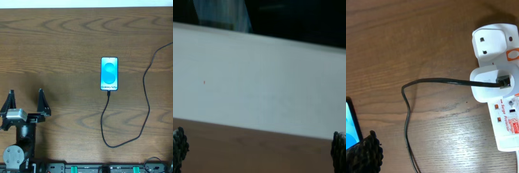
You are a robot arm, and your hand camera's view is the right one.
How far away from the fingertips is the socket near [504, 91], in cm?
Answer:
My estimate: 13.6 centimetres.
